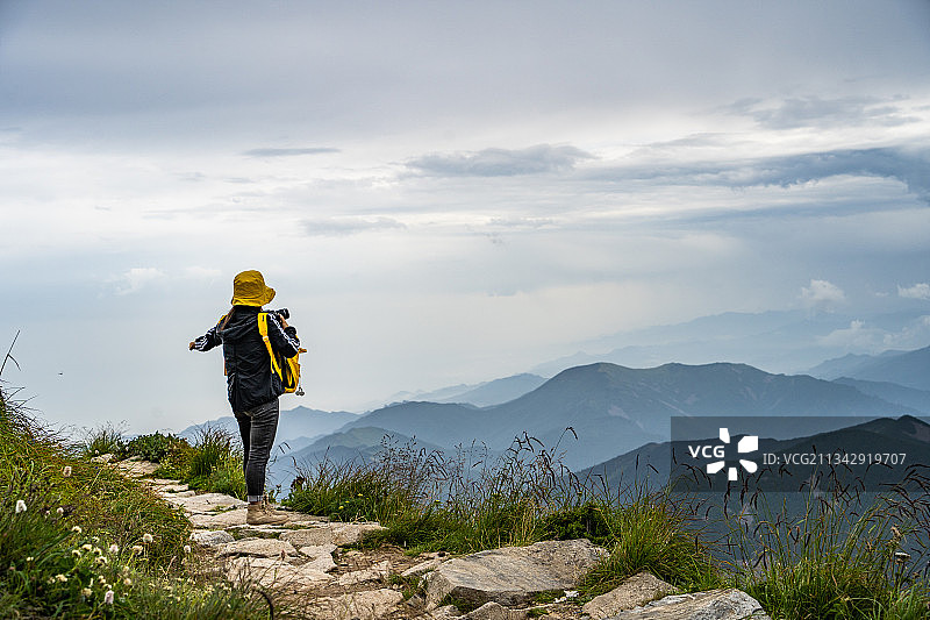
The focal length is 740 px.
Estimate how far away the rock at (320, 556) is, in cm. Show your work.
Edges: (299, 550), (335, 549)
Real size ≈ 31.0 cm
Size in pixels = √((335 - 299)² + (550 - 549)²) = 36 px
Distance from the camera = focal length · real size / size in pixels = 740 · 31.0 / 36 = 637.2 cm
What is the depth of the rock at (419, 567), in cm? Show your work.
Edges: (403, 577), (443, 558)
Real size ≈ 35.2 cm
Size in pixels = √((443 - 403)² + (577 - 558)²) = 44 px
Distance from the camera = focal length · real size / size in pixels = 740 · 35.2 / 44 = 592.0 cm
